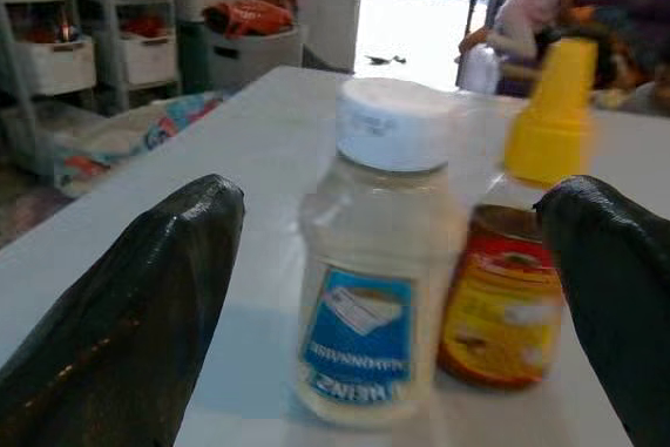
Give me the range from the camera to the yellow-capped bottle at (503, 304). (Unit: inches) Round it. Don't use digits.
eight inches
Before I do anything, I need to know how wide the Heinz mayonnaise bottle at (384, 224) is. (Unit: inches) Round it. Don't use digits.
two inches
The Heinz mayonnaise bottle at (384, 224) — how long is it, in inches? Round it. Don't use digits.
six inches
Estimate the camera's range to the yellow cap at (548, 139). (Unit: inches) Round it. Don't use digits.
eight inches
